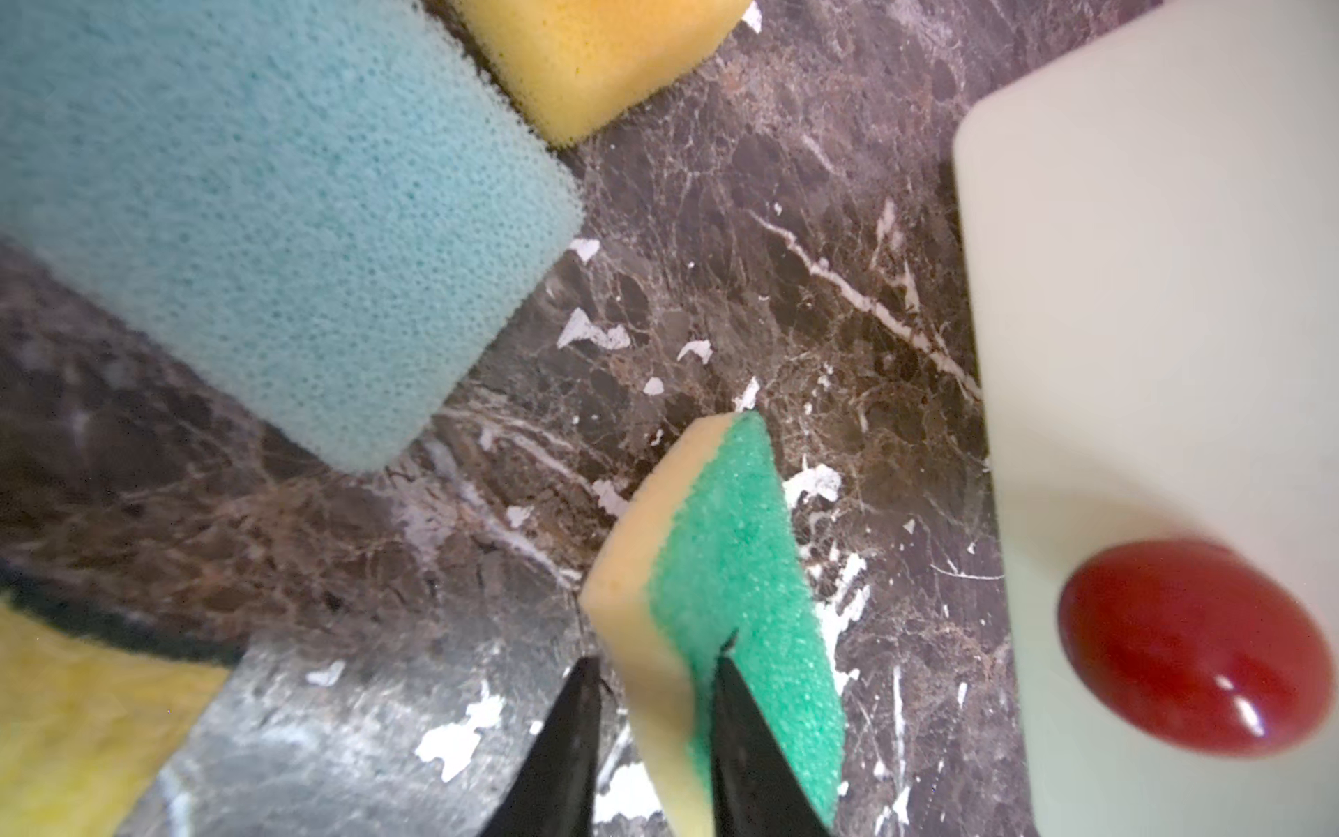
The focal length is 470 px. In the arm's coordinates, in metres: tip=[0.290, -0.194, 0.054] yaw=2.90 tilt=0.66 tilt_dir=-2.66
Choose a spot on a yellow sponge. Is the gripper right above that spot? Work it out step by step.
Yellow sponge: pixel (583, 56)
Where the gripper would land: (654, 683)
Offset right in the picture ≈ -0.008 m
Offset up in the picture ≈ 0.121 m
Picture right, in the arm's axes = (cos(yaw), sin(yaw)) = (cos(2.90), sin(2.90)) = (-0.971, 0.239)
Picture up, in the arm's axes = (-sin(yaw), cos(yaw)) = (-0.239, -0.971)
Move = offset right × picture right + offset up × picture up = -0.008 × (-0.971, 0.239) + 0.121 × (-0.239, -0.971) = (-0.021, -0.119) m
Target = tip + move = (0.290, -0.194) + (-0.021, -0.119) = (0.269, -0.313) m
Distance to move = √((-0.021)² + (-0.119)²) = 0.121 m
Lined up (within 0.02 m)? 0.121 ≥ 0.02, so no
